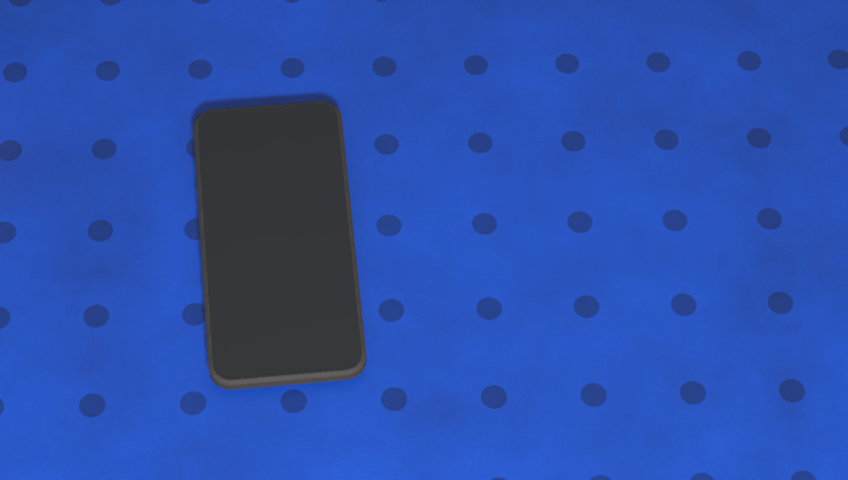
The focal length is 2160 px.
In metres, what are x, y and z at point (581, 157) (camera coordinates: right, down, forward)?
(0.075, -0.039, 1.026)

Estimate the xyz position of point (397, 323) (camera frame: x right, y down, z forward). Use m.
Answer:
(-0.012, 0.038, 0.980)

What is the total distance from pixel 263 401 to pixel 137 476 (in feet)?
0.213

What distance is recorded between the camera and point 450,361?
38.24 inches

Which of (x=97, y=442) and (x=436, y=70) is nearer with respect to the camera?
(x=97, y=442)

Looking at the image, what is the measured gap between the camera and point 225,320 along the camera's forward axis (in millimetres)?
970

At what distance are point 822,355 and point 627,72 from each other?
0.173m

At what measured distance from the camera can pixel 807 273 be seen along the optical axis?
3.273ft

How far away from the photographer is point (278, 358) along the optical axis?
3.153ft

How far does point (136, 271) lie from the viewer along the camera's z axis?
99.1cm

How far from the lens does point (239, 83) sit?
1.043 meters

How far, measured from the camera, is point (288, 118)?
3.358ft

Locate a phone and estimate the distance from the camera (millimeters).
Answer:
(277,246), 989 millimeters

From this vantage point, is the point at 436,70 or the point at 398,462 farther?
the point at 436,70

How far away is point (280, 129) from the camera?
40.18 inches

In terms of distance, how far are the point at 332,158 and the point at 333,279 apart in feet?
0.212

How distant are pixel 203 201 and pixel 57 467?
0.143m
